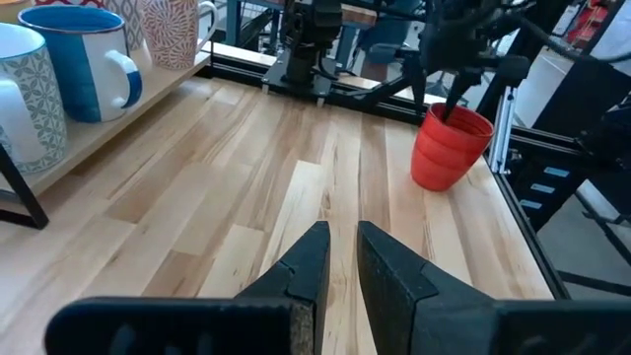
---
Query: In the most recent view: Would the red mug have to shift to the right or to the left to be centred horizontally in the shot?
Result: left
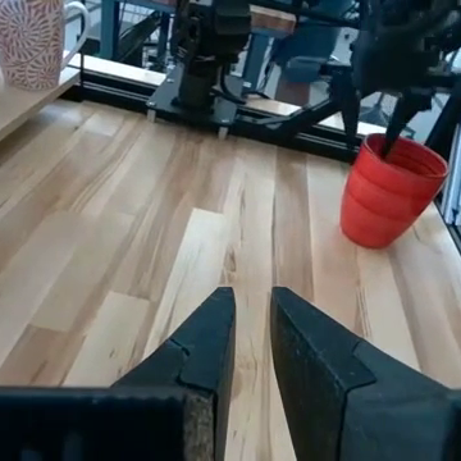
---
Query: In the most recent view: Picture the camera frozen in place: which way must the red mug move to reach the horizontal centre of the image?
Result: left
